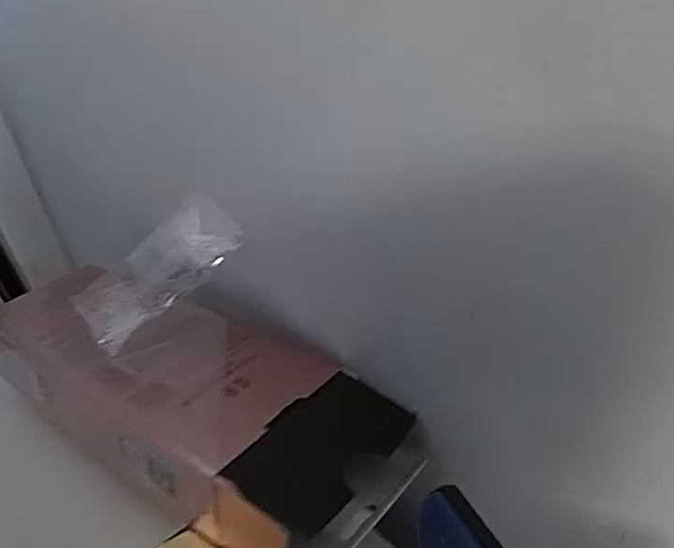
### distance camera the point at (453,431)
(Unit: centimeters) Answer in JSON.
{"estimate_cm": 18.1}

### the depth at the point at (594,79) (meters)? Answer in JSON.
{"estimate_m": 0.090}

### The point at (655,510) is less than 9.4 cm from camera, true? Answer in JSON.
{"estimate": false}

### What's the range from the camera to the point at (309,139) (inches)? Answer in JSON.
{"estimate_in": 6.3}

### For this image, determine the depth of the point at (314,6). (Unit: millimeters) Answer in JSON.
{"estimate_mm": 129}

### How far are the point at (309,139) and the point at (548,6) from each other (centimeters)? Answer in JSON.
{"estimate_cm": 8.7}

